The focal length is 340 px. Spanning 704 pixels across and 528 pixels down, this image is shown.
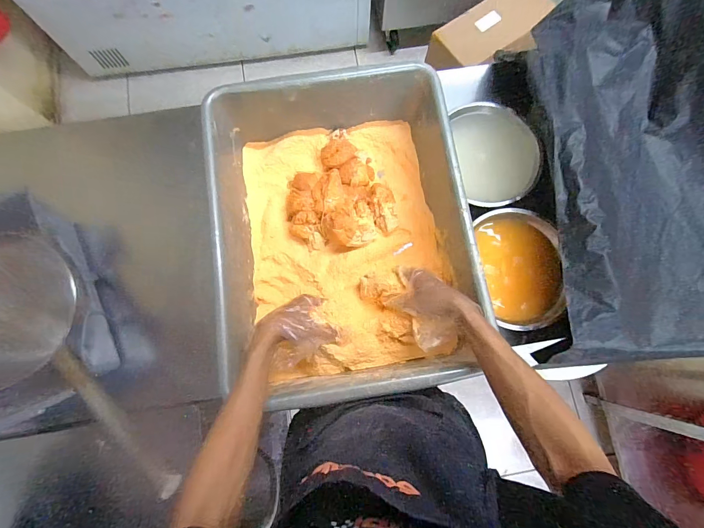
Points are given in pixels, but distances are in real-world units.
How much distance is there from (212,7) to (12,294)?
60.98 inches

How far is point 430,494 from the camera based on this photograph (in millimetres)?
365

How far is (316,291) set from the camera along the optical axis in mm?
690

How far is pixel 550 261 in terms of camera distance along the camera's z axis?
2.151ft

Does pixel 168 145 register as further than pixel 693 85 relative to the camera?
Yes

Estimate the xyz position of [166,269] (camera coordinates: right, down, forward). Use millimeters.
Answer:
(-454, 13, 836)

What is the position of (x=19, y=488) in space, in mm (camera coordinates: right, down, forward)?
(-718, 484, 740)

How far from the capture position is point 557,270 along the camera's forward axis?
0.645 meters

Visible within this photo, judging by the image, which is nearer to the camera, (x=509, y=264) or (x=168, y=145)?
(x=509, y=264)

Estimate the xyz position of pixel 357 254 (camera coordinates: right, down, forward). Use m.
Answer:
(0.012, -0.019, 0.711)

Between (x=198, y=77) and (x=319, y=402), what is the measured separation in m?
2.013

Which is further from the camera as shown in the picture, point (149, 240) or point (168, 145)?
point (168, 145)

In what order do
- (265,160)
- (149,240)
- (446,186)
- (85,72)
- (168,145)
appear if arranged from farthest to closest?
(85,72) → (168,145) → (149,240) → (265,160) → (446,186)

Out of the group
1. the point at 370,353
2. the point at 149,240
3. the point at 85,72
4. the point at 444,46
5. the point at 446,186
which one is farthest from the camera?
the point at 85,72

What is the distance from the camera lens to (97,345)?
0.624 m

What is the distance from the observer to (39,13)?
1396mm

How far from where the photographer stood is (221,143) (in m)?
0.641

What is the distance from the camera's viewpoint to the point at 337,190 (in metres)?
0.717

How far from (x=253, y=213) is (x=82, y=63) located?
1.635m

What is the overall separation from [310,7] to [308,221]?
4.968 feet

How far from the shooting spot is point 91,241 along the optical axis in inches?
30.05

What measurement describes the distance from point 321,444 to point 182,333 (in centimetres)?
50.8

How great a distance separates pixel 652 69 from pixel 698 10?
11.6 centimetres
